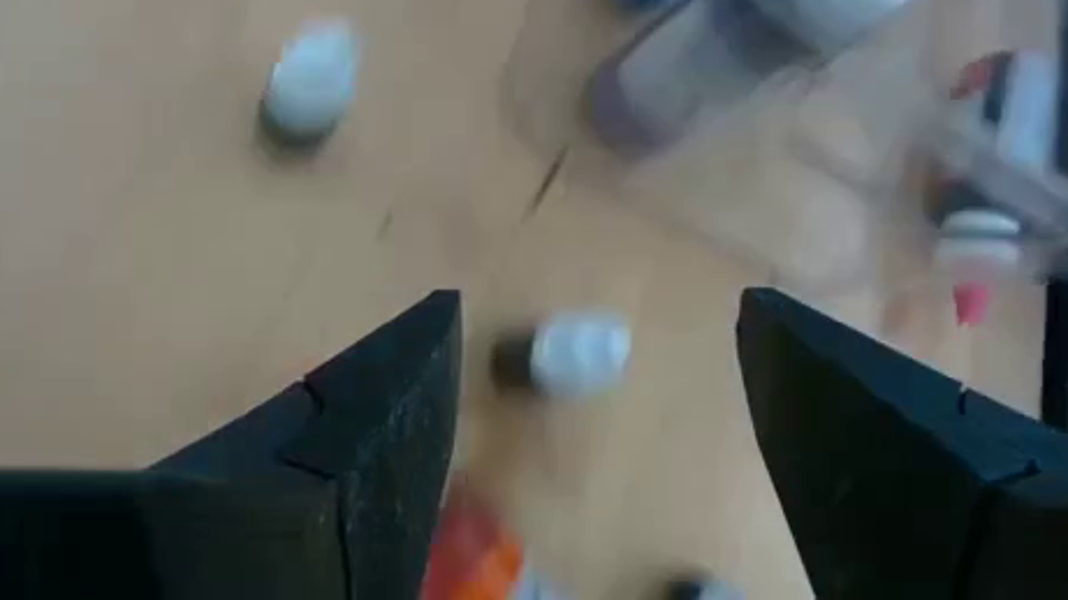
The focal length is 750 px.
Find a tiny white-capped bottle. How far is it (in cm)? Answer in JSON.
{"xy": [561, 355], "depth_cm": 17.3}
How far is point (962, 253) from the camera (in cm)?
27.2
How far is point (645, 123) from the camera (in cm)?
22.0
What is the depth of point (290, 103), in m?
0.166
